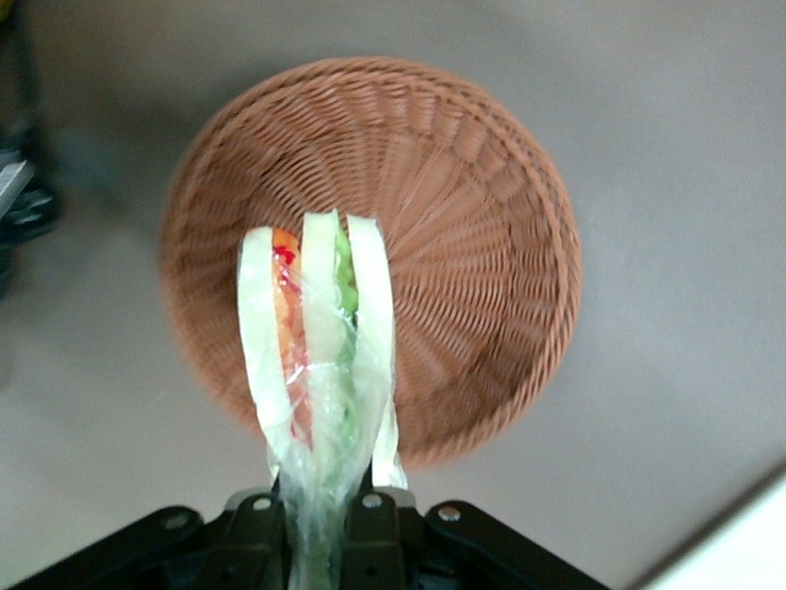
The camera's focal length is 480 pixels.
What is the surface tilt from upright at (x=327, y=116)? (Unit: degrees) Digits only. 36
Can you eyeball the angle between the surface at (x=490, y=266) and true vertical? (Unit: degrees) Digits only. 85
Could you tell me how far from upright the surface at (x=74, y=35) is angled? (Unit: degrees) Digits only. 90
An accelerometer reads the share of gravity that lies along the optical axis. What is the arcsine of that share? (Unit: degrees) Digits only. 74
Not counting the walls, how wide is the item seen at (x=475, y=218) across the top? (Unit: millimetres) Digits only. 268
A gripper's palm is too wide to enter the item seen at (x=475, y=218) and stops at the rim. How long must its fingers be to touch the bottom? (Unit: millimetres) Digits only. 46
